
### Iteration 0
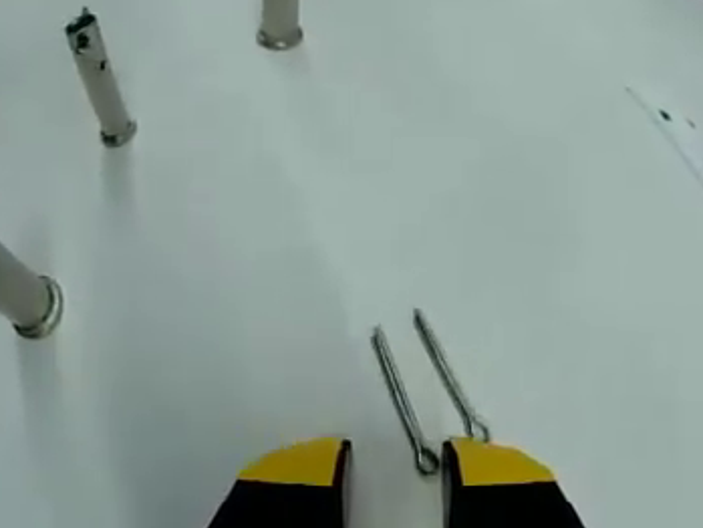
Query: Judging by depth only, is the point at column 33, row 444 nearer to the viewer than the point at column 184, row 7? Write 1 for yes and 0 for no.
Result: 1
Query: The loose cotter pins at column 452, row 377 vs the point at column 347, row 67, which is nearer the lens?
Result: The loose cotter pins at column 452, row 377.

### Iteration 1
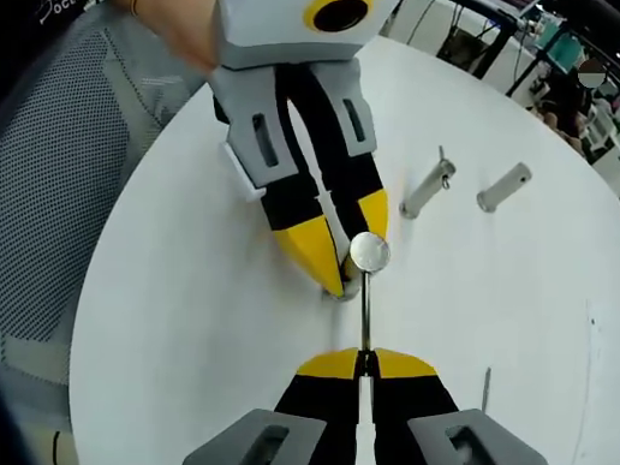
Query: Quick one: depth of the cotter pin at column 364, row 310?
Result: Roughly 11.9 cm.
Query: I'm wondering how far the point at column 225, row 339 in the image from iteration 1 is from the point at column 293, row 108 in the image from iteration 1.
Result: Roughly 21.9 cm.
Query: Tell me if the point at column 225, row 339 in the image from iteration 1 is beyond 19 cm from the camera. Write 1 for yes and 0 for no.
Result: 0

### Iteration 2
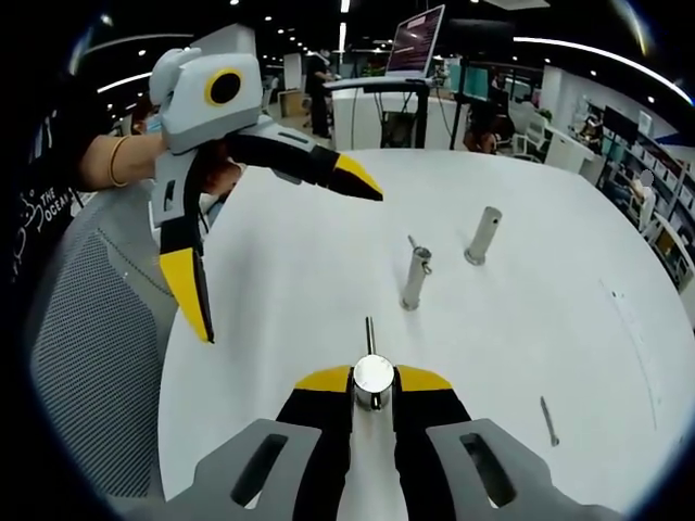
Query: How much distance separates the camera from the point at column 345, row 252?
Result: Roughly 24.9 cm.
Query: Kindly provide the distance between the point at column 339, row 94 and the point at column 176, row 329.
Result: Roughly 215.0 cm.
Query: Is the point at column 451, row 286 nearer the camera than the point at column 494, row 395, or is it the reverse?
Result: The point at column 494, row 395.

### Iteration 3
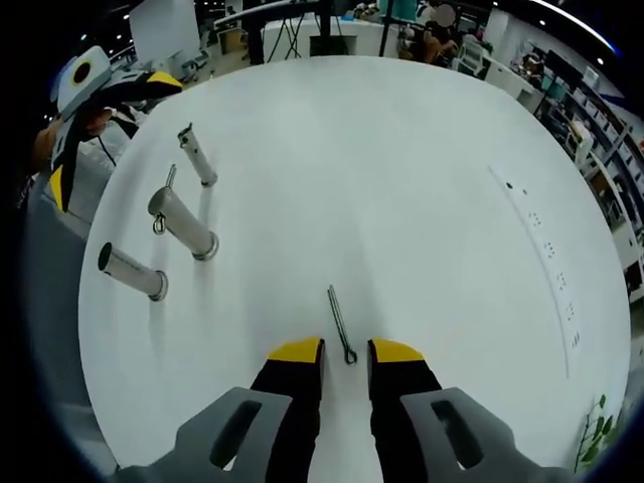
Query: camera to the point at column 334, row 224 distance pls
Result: Roughly 15.9 cm.

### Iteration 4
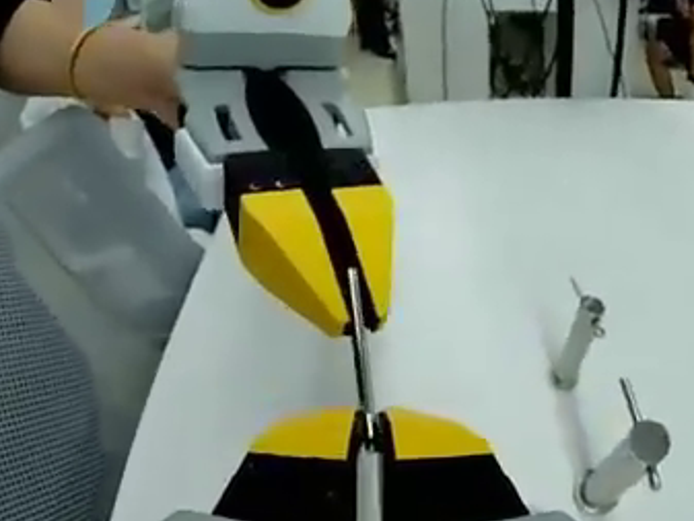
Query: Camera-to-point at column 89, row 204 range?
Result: Roughly 28.0 cm.
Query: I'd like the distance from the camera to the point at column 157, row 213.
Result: Roughly 33.4 cm.
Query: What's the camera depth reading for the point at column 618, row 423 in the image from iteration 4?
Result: Roughly 19.2 cm.
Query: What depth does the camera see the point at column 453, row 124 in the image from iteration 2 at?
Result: Roughly 155.0 cm.
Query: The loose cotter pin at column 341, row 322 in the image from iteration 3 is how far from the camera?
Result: Roughly 12.9 cm.
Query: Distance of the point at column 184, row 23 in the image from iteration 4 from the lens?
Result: Roughly 15.1 cm.
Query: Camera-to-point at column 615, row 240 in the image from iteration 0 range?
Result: Roughly 17.4 cm.
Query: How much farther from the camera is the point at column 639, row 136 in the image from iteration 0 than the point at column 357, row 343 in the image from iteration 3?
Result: 9.3 cm.
